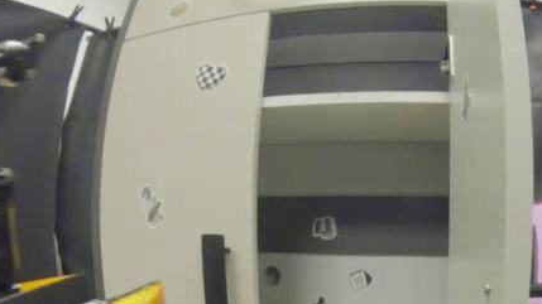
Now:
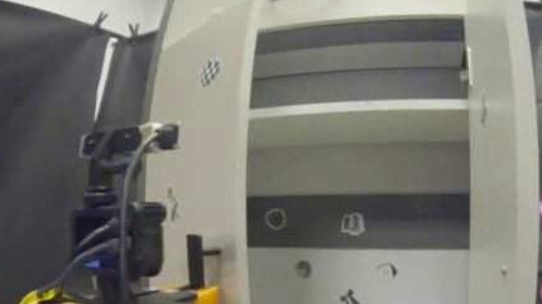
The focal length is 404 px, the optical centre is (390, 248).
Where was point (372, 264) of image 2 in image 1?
[344, 271]
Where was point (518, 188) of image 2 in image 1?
[508, 185]
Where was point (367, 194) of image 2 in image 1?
[339, 196]
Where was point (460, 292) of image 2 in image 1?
[437, 301]
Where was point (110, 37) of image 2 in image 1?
[85, 30]
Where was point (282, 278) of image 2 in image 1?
hidden
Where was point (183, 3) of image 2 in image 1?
out of view
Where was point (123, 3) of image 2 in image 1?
out of view
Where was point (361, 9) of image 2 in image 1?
out of view
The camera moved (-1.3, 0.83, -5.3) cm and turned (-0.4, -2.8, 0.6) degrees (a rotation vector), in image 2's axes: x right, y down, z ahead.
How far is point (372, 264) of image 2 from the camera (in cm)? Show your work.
Same point in image 1: (344, 271)
Lens distortion: small
With the camera's turn undone = (344, 271) rotated by (0.4, 2.8, -0.6) degrees = (364, 268)
Parallax in x = 364 - 372 = -8 px, too small to triangulate
Depth by eye: about 85.0 cm
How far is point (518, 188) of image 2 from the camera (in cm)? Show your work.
Same point in image 1: (508, 185)
Lens distortion: too large to triangulate
Depth by eye: about 25.4 cm
